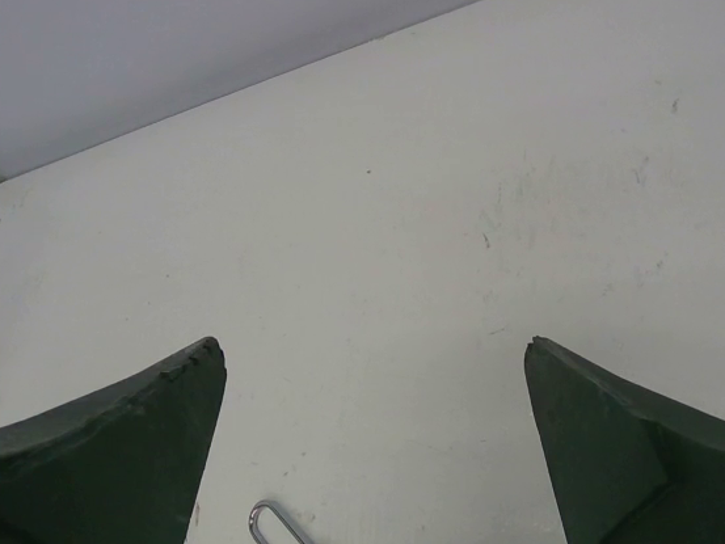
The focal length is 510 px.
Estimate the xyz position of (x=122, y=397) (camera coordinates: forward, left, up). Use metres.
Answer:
(0.097, 0.046, -0.024)

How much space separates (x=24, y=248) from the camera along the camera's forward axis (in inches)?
26.68

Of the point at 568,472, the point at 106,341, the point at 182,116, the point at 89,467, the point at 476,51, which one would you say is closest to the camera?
the point at 89,467

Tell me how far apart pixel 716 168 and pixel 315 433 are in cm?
29.1

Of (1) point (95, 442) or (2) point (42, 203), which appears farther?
(2) point (42, 203)

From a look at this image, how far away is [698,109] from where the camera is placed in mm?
318

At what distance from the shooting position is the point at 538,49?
418 mm

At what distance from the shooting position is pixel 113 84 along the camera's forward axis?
2.223 feet

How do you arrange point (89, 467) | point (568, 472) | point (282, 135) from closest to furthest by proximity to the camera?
1. point (89, 467)
2. point (568, 472)
3. point (282, 135)

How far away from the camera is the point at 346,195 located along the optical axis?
0.432 metres

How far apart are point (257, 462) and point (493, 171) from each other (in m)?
0.261

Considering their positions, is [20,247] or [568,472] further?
[20,247]

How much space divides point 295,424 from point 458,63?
13.24 inches

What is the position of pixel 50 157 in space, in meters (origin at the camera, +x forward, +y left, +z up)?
(0.806, 0.482, 0.176)

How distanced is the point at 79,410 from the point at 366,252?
0.303 metres

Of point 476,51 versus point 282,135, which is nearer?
point 476,51

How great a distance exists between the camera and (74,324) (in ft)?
1.719

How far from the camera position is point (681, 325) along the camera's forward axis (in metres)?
0.256

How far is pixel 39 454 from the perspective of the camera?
0.070 meters

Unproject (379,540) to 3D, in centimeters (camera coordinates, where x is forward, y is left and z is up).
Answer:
(27.0, -0.9, -14.5)

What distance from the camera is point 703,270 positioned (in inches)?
10.43

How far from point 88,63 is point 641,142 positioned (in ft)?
2.117

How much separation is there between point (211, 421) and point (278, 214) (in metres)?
0.339
